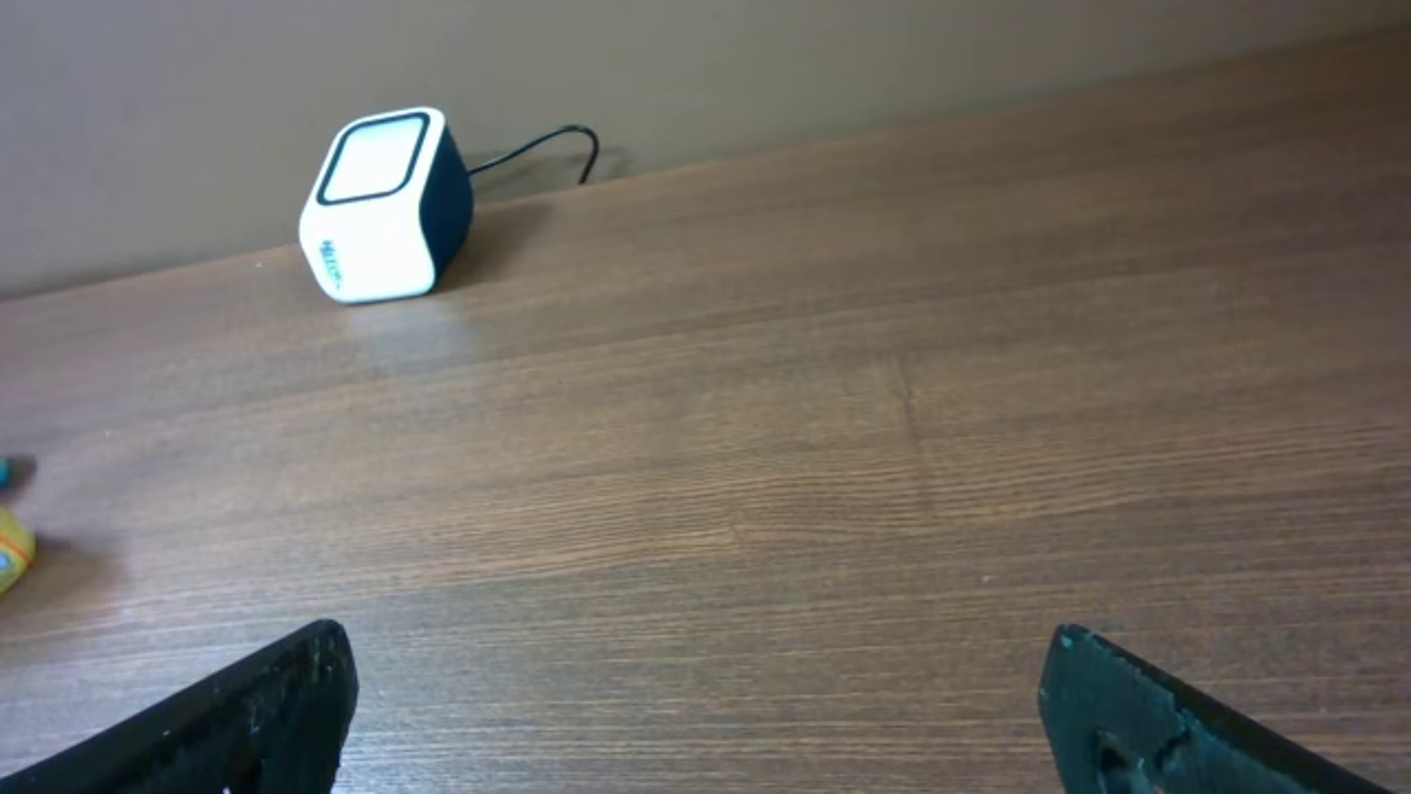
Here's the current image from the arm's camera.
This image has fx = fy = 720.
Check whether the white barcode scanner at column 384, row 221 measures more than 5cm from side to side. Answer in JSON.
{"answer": true}
